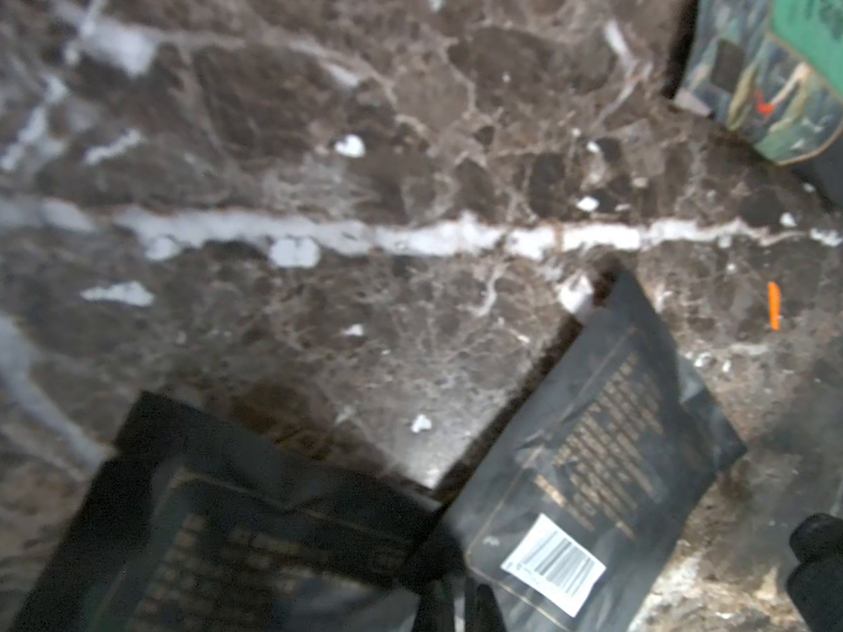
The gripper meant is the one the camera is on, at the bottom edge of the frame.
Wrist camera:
the barcoded sachet at [584, 506] forward offset from the fingertips along the gripper's axis: 21 mm
gripper centering move for the black sachet at [206, 584]: 48 mm to the left, 20 mm up
jaw alignment to the barcoded sachet at [584, 506]: 29 mm to the right, 7 mm up
